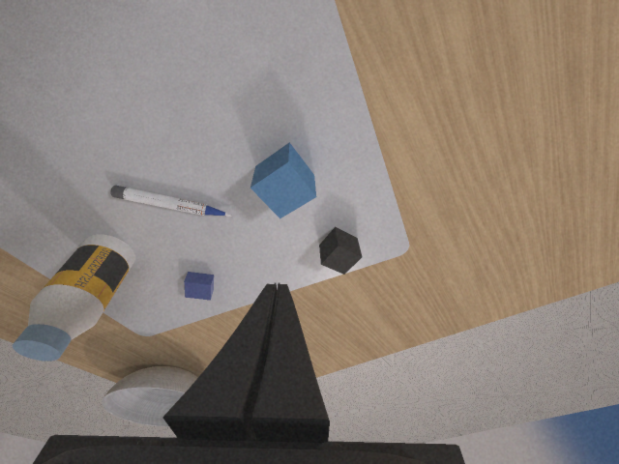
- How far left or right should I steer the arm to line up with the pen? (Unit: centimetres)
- 11.5 cm left.
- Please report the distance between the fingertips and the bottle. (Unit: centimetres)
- 21.2 cm.
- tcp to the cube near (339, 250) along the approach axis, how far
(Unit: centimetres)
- 12.8 cm.
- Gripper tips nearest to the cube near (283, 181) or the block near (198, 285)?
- The cube.
